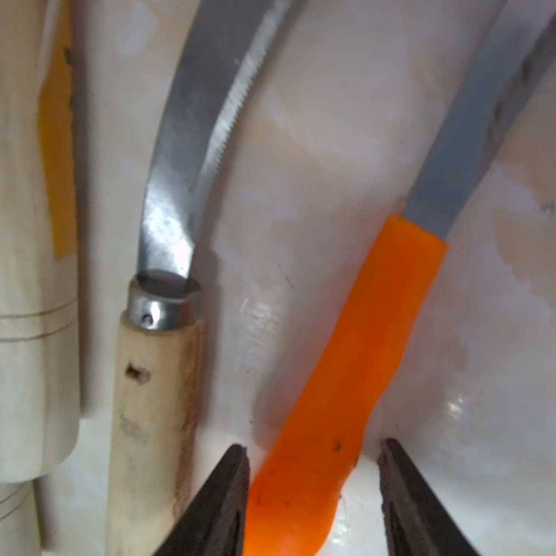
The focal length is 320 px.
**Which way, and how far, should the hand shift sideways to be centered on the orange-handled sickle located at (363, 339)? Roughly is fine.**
Around 0.01 m right.

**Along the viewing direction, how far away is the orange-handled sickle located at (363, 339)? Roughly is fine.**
0.08 m from the camera.

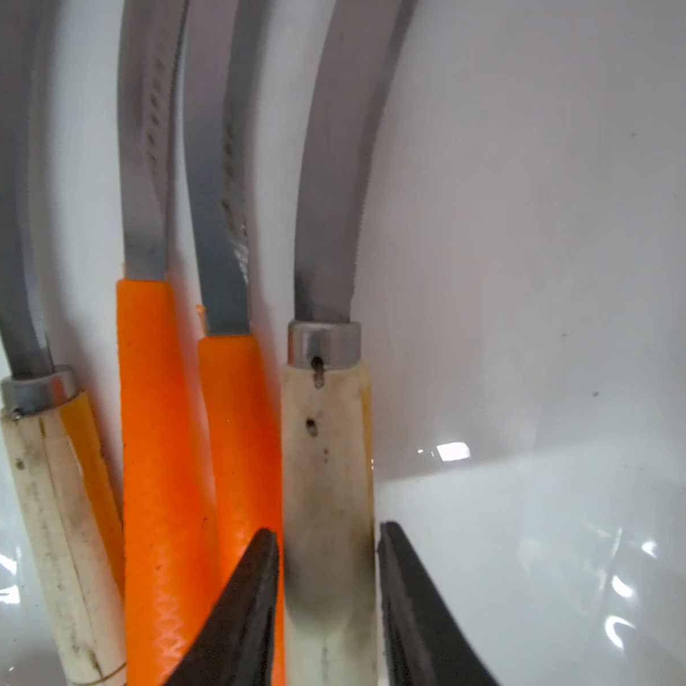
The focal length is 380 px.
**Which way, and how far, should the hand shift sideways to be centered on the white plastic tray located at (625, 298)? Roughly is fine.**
Around 0.07 m right.

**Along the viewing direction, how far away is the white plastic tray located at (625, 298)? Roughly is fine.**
0.09 m from the camera.

